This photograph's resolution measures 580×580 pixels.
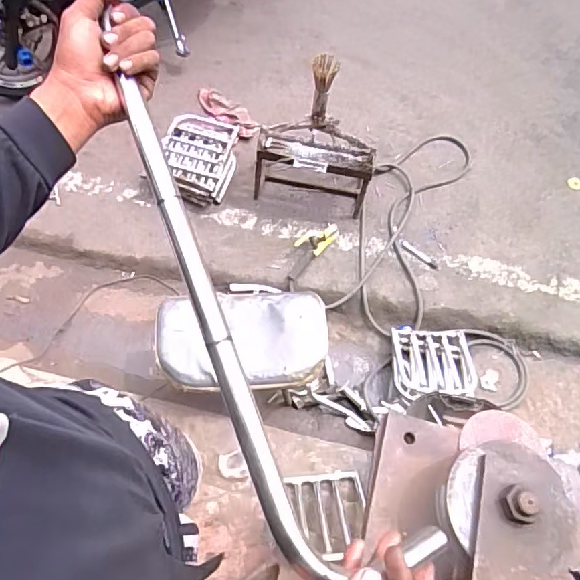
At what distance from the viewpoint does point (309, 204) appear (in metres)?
1.957

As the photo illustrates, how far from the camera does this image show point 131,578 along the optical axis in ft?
1.064

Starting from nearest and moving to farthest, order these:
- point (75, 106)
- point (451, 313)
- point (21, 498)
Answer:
point (21, 498)
point (75, 106)
point (451, 313)

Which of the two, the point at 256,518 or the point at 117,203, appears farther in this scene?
the point at 117,203

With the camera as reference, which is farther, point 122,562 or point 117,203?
point 117,203

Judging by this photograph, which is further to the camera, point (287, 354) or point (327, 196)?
point (327, 196)

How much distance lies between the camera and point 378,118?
6.990 feet

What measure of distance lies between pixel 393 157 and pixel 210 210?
2.430 ft

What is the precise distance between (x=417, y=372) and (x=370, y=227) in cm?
54.5

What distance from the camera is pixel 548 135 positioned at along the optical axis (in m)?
2.136

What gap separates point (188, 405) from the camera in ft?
5.100

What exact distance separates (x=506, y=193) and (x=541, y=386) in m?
0.724

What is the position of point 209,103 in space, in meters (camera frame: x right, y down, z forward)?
(-0.331, -0.771, 2.128)

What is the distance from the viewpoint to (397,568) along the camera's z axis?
1.265 ft

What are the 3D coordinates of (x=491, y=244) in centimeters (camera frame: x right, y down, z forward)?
(72.6, -16.7, 190.8)

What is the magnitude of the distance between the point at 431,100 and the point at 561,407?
1.293 metres

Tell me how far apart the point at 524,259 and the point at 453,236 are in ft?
0.840

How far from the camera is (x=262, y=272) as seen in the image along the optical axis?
1.837 meters

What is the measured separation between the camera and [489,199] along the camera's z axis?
6.508 ft

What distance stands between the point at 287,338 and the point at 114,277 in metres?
0.753

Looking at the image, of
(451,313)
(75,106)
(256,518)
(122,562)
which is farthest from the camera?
(451,313)

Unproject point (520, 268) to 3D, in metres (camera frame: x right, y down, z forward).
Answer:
(0.815, -0.079, 1.879)

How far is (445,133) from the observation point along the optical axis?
2113 mm
